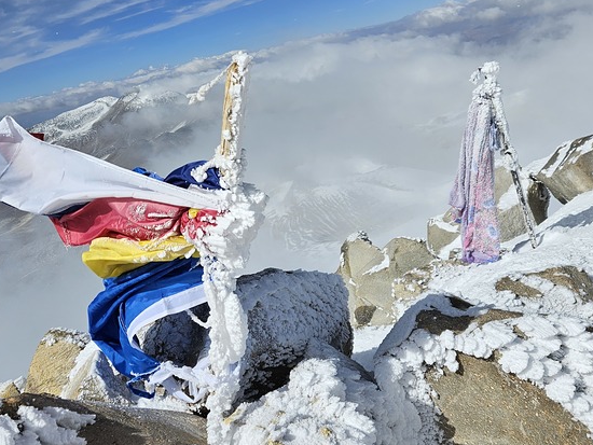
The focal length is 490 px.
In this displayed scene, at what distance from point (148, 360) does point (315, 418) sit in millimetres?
1915

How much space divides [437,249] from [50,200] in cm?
1397

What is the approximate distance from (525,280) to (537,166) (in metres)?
11.7

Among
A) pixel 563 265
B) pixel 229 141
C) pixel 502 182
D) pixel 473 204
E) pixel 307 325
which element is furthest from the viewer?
pixel 502 182

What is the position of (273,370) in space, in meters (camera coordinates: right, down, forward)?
(-0.26, 1.44, 4.98)

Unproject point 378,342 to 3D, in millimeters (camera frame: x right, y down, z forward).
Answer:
(1145, 1748, 7721)

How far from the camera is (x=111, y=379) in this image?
17.8 feet

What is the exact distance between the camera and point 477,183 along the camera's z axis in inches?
455

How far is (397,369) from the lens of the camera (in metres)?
4.64

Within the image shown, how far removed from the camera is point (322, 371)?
4529 mm

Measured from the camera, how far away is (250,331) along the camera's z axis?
500 centimetres

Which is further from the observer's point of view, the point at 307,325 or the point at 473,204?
the point at 473,204

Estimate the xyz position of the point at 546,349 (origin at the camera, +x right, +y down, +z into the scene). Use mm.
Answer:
(1934, 996, 4398)

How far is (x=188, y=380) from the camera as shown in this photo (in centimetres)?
489

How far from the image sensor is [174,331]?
549 cm

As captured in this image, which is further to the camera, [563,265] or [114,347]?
[563,265]

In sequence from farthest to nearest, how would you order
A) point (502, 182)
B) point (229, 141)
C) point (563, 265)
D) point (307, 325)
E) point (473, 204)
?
point (502, 182) > point (473, 204) > point (563, 265) > point (307, 325) > point (229, 141)

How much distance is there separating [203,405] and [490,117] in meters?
8.92

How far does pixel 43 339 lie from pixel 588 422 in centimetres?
653

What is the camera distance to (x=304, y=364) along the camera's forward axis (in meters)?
4.65

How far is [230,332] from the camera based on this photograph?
14.0 ft

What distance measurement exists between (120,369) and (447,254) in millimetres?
12043
